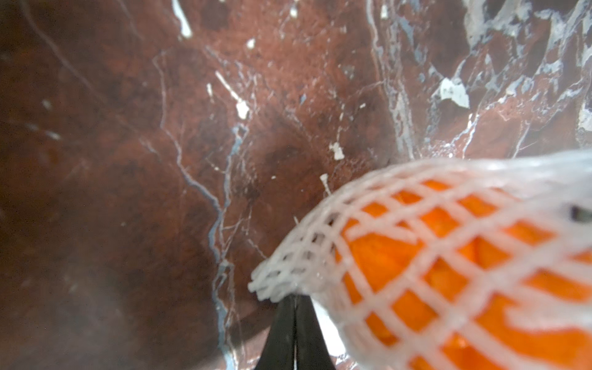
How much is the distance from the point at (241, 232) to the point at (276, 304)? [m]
Between the point at (241, 232) and the point at (276, 304), the distance is 0.039 meters.
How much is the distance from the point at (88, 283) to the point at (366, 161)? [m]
Between the point at (88, 283) and the point at (366, 161), the distance is 0.108 meters.
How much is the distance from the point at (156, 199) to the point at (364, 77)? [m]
Between the point at (156, 199) and the point at (364, 77), the distance is 0.086 meters.
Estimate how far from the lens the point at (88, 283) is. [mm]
The point at (88, 283) appears at a camera distance of 64 millimeters.
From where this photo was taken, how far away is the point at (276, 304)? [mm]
In camera coordinates, the point at (276, 304) has a depth of 96 millimeters.
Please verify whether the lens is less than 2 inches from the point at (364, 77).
No
